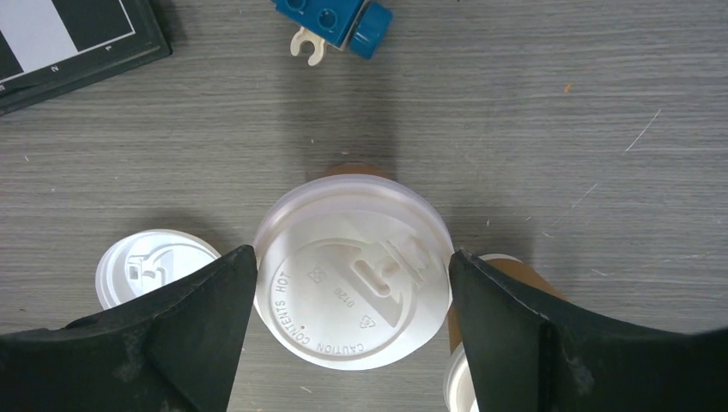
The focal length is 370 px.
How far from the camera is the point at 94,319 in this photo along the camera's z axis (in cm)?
7.8

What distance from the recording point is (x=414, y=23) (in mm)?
207

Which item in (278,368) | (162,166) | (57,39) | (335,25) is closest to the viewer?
(335,25)

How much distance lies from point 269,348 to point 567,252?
0.751 feet

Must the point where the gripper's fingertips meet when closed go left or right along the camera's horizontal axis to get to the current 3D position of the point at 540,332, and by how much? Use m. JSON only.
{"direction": "right", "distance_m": 0.041}

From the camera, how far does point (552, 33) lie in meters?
0.205

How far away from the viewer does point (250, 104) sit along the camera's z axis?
8.94 inches

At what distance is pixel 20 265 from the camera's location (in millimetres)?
277

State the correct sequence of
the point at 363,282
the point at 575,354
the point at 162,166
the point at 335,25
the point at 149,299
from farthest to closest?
the point at 162,166 > the point at 335,25 > the point at 363,282 > the point at 149,299 > the point at 575,354

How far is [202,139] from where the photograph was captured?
0.236 m

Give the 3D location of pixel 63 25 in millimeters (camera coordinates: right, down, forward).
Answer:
(-159, -100, 198)

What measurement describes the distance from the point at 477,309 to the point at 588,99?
6.62 inches

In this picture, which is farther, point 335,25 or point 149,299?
point 335,25

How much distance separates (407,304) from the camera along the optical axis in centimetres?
15.1

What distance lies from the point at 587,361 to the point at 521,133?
0.188 metres

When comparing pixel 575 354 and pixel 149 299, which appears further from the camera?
pixel 149 299

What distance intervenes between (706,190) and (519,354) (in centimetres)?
23.4

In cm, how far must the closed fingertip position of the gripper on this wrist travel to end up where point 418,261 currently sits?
2.6

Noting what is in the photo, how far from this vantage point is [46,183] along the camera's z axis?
0.253 metres

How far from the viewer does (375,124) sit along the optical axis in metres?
0.227

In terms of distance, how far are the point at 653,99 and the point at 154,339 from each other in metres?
0.270

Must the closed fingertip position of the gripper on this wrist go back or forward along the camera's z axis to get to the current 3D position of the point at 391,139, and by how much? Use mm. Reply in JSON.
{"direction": "forward", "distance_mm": 81}

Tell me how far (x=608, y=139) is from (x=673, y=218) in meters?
0.073

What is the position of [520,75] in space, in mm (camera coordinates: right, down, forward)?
(93, -78, 213)

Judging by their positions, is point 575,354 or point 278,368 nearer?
point 575,354

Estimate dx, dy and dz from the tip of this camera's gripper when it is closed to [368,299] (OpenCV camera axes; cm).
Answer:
(0.7, 1.8, 0.1)

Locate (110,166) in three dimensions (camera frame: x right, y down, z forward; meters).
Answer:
(-0.167, -0.030, 0.246)
